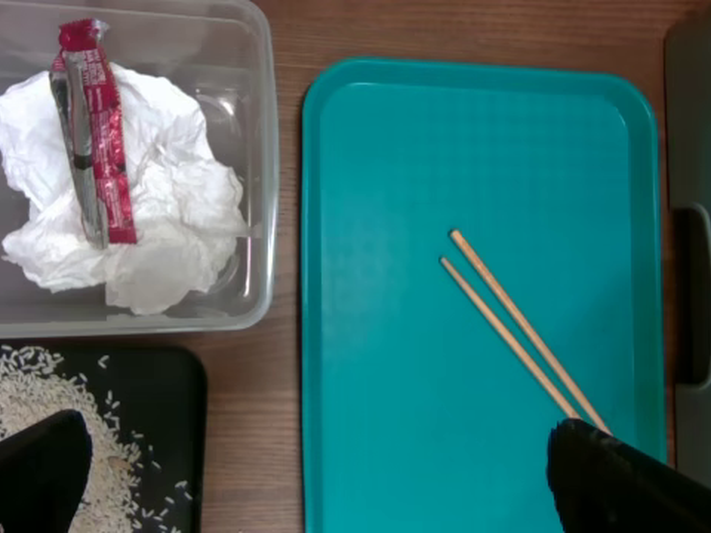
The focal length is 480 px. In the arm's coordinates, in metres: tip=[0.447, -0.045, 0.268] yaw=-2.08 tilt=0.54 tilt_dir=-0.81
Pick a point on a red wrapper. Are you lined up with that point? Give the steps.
Red wrapper: pixel (80, 34)
Where the gripper would land: (256, 331)
Error right in the picture ≈ -0.100 m
Error up in the picture ≈ 0.163 m
Picture right, in the arm's axes = (cos(yaw), sin(yaw)) = (cos(-2.08), sin(-2.08)) = (-0.487, -0.873)
Picture up, in the arm's axes = (-sin(yaw), cos(yaw)) = (0.873, -0.487)
Move = error right * picture right + error up * picture up = -0.100 * (-0.487, -0.873) + 0.163 * (0.873, -0.487) = (0.191, 0.008) m
Target = tip + move = (0.447, -0.045) + (0.191, 0.008) = (0.638, -0.037) m
Length of the move = sqrt(0.191^2 + 0.008^2) = 0.191 m
Lined up (within 0.02 m)? 0.191 >= 0.02, so no
